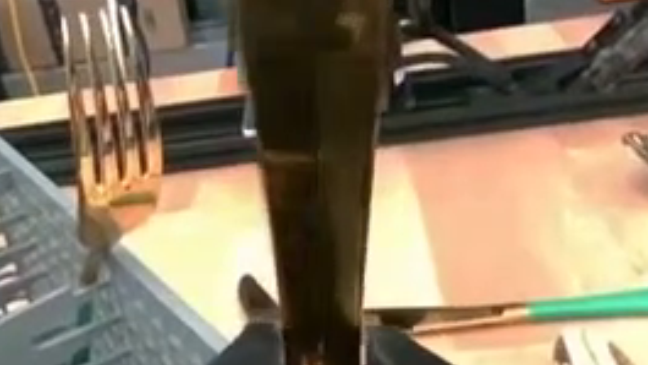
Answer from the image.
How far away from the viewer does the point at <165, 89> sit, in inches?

The point at <165, 89> sits about 26.9 in away.

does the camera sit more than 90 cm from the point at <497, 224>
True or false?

false

